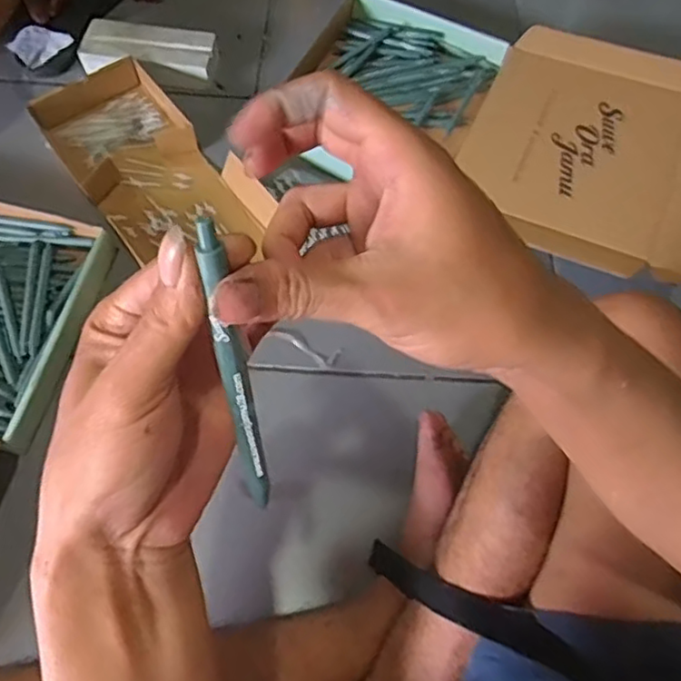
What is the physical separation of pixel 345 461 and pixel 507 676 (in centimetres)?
23.2

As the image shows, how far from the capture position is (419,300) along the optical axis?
0.22m

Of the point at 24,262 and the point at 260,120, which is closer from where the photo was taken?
the point at 260,120

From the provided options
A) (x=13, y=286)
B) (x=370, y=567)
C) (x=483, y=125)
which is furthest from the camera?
(x=483, y=125)

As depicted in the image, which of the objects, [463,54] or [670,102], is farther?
[463,54]

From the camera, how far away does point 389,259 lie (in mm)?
224

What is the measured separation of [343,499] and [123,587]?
1.352 feet

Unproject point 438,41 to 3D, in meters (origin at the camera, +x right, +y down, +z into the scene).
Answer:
(0.148, -0.453, 0.912)

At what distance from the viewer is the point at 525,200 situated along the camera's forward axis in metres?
0.76

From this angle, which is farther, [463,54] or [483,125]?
[463,54]

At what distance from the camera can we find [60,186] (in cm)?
74.9

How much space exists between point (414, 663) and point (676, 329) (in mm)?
333

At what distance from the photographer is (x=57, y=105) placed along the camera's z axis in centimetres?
82.9

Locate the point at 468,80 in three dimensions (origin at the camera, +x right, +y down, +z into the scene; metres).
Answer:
(0.187, -0.381, 0.887)

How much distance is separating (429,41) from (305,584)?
2.457ft

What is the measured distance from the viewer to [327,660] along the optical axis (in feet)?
1.79

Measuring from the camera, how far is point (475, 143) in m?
0.78

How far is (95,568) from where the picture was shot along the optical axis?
25.0cm

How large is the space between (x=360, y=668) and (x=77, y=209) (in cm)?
56.8

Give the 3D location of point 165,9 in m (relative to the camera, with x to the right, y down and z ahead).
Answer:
(-0.280, -0.535, 0.965)

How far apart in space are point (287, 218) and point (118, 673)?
0.19m

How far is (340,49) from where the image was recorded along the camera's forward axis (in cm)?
90.5

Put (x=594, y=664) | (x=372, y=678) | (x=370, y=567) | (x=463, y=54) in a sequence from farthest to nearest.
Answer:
(x=463, y=54) > (x=370, y=567) > (x=372, y=678) > (x=594, y=664)
